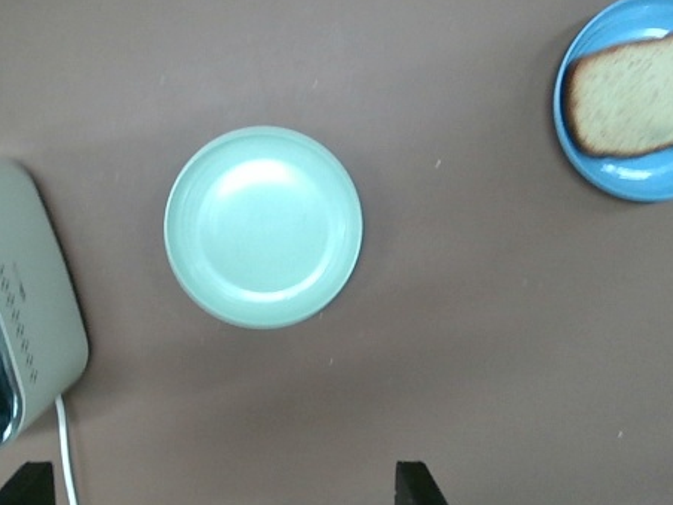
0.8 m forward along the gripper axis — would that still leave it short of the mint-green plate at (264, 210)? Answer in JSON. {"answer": false}
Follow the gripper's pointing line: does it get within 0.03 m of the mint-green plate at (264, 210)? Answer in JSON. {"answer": false}
